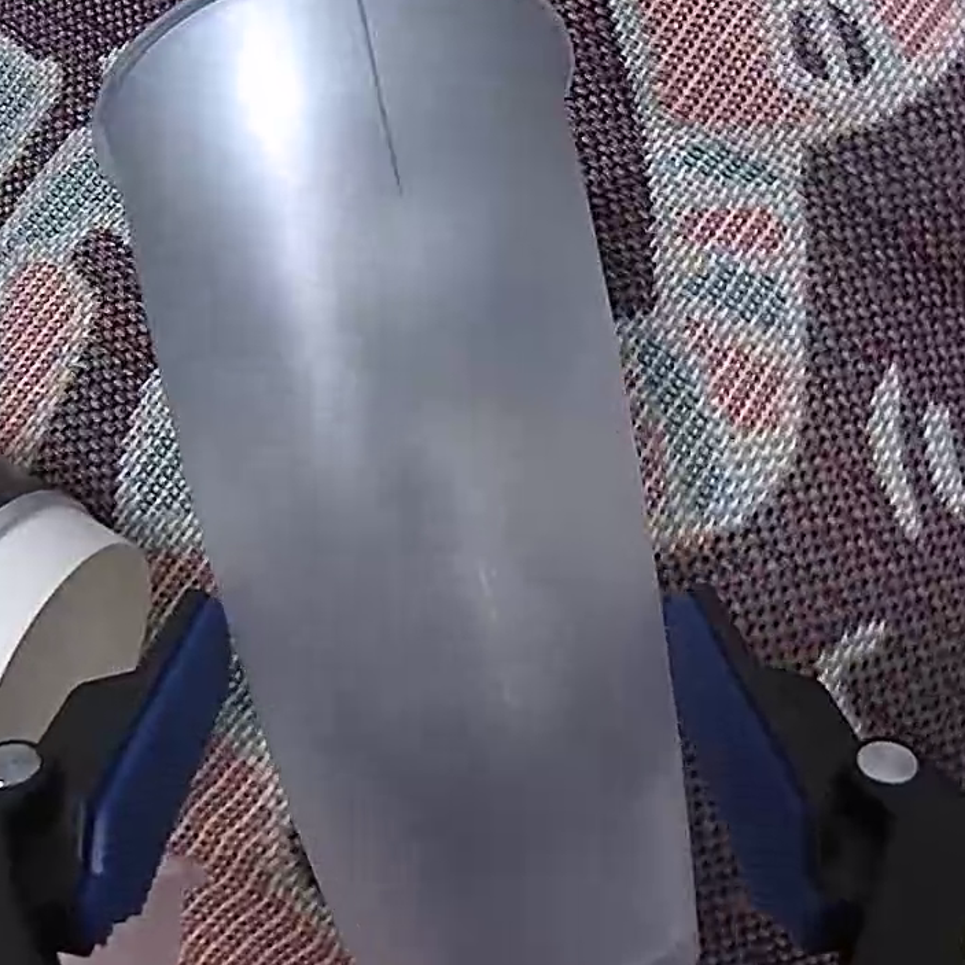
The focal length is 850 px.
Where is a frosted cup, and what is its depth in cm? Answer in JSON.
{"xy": [332, 147], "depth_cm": 10.4}
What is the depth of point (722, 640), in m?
0.097
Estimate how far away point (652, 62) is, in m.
0.178
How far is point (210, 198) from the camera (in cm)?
10.8
